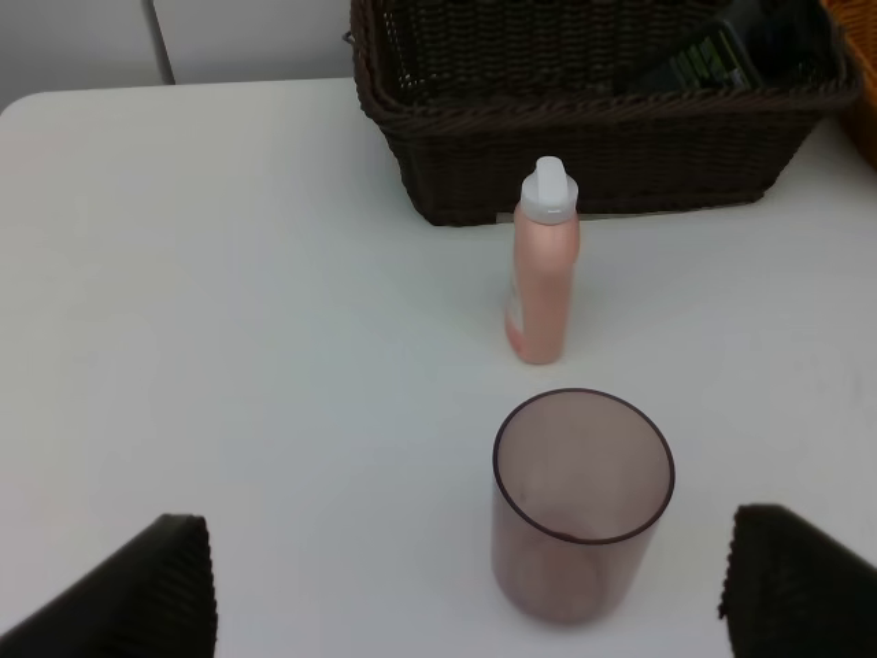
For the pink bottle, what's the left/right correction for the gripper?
4.7 centimetres to the right, approximately.
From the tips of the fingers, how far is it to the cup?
About 25.4 centimetres straight-line.
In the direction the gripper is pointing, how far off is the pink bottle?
Around 29.4 centimetres to go.
